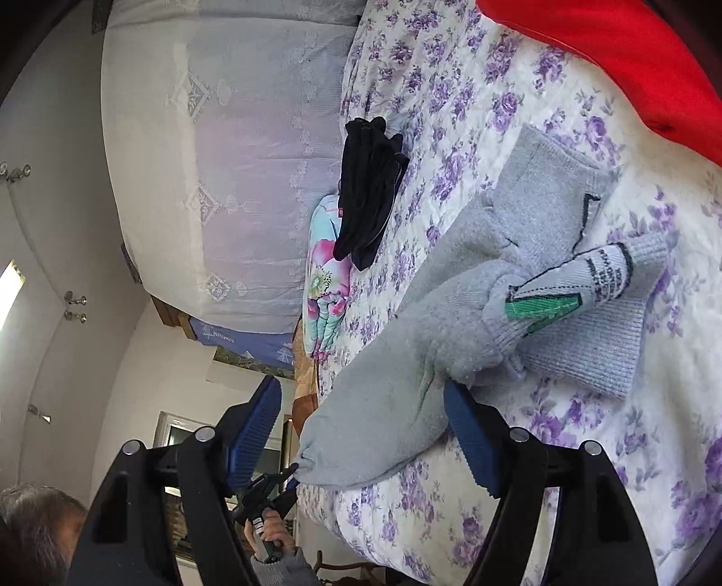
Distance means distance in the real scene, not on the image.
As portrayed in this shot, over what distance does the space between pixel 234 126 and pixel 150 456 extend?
94.3cm

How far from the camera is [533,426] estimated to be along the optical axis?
0.394 feet

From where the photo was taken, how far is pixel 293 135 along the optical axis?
72.2 centimetres

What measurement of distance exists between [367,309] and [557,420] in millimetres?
463

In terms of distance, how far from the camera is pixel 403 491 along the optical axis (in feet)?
0.807

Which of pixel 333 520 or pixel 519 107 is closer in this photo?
pixel 519 107

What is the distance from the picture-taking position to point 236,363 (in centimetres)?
199.1

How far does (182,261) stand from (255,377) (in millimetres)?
1162

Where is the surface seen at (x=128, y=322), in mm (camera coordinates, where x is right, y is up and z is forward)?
(-1990, -123, 1733)

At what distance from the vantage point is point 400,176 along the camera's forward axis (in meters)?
0.469

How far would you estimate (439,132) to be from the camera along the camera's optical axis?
31.2 cm

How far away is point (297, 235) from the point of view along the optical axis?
1.043 meters

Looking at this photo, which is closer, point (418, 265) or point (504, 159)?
point (504, 159)

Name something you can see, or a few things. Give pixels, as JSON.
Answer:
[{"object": "red garment", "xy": [632, 59]}, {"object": "pants", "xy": [406, 369]}]

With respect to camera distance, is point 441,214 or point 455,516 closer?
point 455,516

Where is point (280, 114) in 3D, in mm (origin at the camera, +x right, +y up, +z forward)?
(-244, 575, 654)

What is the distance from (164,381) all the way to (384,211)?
2159 mm

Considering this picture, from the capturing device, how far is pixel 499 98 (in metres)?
0.178
